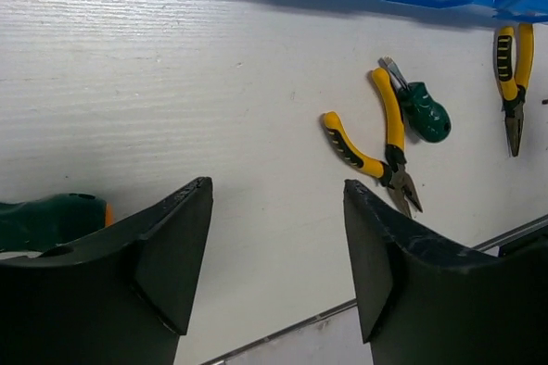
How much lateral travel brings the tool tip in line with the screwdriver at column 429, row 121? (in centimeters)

13.0 to the right

